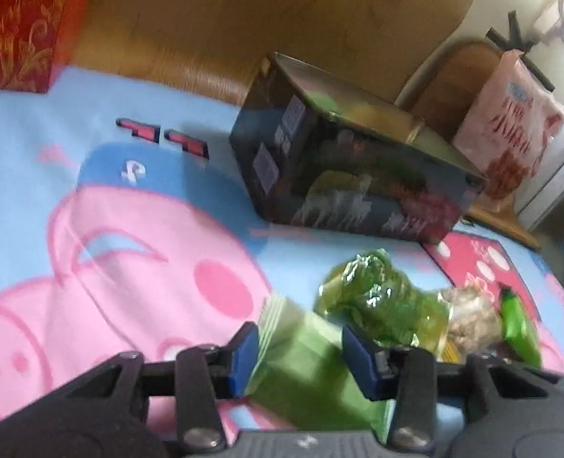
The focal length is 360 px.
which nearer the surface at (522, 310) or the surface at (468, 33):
surface at (522, 310)
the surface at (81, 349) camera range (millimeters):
120
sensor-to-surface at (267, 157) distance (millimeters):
234
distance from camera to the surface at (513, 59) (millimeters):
355
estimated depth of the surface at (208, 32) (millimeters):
341
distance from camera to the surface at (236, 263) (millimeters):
195
